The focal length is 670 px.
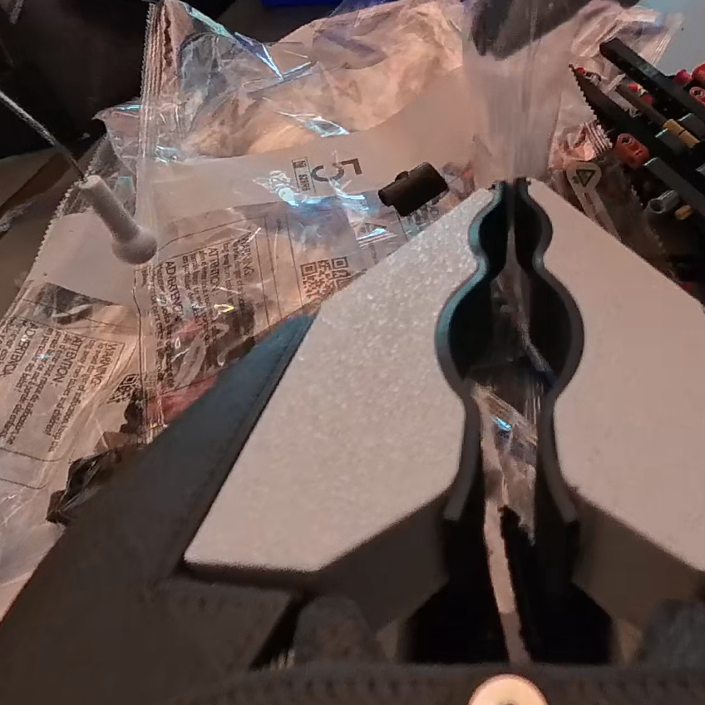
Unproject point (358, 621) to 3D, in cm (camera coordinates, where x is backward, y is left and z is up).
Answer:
(-6.4, -0.2, -2.3)

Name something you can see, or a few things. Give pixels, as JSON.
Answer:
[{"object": "clear plastic bag", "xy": [512, 103]}]

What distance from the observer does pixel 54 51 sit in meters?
0.410

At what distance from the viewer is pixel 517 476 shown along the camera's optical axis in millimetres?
210

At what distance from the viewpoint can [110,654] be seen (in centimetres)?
6.8

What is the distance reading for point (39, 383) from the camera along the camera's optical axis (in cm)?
27.8

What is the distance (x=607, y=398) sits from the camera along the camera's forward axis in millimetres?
78

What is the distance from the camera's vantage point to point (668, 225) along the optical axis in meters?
0.262

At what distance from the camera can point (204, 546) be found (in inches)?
2.91

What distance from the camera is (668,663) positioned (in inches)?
2.17
